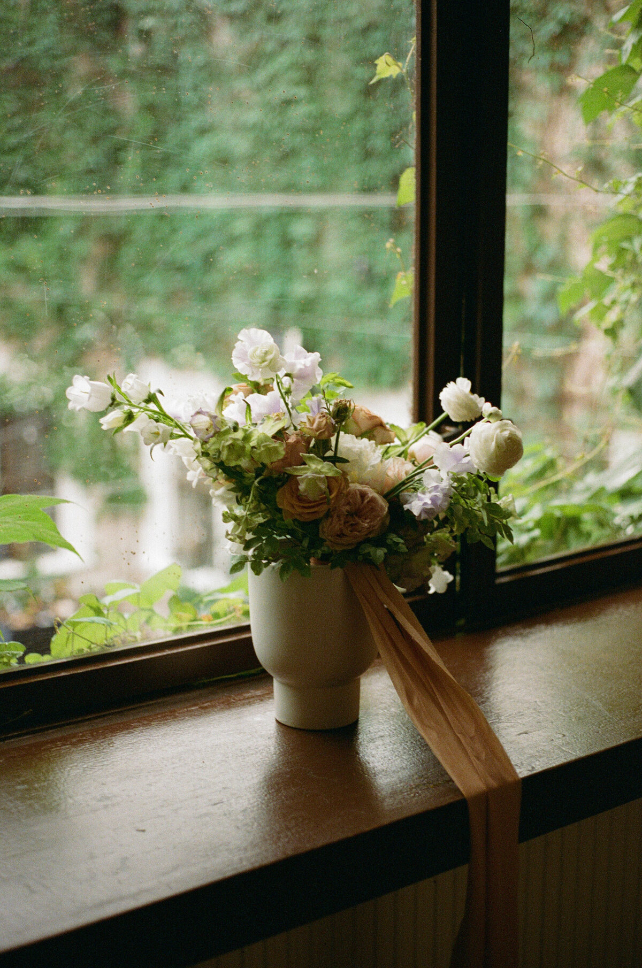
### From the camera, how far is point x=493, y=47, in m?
1.54 metres.

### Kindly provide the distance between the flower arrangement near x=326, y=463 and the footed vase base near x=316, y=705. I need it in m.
0.29 metres.

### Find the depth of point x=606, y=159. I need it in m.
1.80 metres.

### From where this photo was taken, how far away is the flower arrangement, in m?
1.20 metres.

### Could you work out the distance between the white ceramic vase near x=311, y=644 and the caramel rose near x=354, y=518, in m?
0.15 metres.

